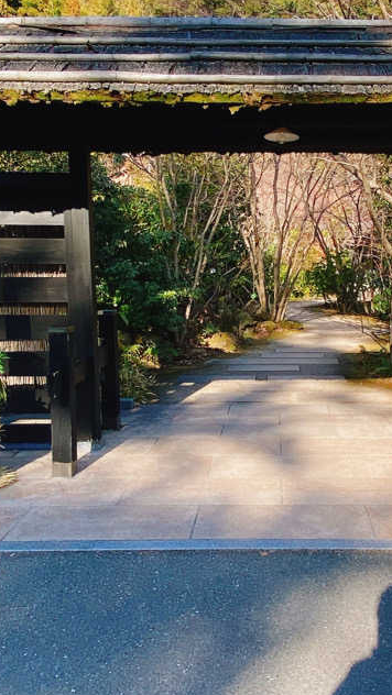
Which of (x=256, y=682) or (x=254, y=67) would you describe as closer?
(x=256, y=682)

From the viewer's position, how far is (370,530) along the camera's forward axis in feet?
13.4

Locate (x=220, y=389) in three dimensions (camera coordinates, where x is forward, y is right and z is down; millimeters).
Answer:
(8597, 324, 509)

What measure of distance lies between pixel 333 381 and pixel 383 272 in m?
4.14

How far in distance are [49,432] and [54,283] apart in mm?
1286

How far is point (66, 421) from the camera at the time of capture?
205 inches

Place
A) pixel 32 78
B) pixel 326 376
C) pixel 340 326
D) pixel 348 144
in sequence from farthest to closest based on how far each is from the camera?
pixel 340 326 → pixel 326 376 → pixel 348 144 → pixel 32 78

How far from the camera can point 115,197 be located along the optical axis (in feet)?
32.4

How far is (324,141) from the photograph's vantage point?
604 cm

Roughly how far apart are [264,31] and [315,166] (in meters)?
8.63

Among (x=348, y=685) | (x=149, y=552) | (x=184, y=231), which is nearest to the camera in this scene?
(x=348, y=685)

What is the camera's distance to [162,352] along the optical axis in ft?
35.0

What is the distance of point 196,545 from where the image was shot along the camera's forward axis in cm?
399

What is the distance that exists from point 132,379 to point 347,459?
3.47 metres

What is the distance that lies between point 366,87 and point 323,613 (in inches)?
131

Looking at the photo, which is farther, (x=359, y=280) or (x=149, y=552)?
(x=359, y=280)

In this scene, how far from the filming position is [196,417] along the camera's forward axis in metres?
7.13

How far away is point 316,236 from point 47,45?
11627 mm

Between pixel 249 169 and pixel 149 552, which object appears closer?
pixel 149 552

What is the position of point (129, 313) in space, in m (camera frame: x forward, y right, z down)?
(9.80, -0.86, -0.46)

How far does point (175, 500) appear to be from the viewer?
15.5 feet

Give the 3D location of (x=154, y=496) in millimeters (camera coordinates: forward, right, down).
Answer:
(4811, -258, 993)

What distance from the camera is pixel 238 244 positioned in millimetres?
14346
